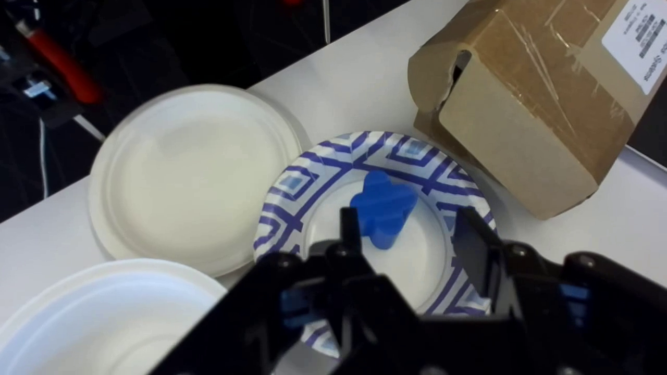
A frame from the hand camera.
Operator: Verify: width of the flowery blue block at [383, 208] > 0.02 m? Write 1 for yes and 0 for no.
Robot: 1
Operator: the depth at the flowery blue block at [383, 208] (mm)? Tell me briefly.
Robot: From the viewpoint of this photo, the flowery blue block at [383, 208] is 231 mm away.
